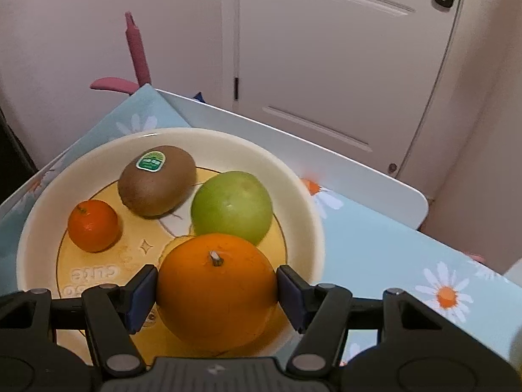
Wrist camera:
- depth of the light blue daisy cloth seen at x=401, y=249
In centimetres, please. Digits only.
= 21.3
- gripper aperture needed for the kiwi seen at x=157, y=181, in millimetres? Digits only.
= 59
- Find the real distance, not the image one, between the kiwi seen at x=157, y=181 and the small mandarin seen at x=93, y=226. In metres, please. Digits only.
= 0.054
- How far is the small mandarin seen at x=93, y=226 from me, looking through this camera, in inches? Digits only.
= 7.8
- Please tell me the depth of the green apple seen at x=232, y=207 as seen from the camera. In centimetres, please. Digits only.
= 18.5
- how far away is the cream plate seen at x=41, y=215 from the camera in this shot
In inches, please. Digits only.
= 8.1
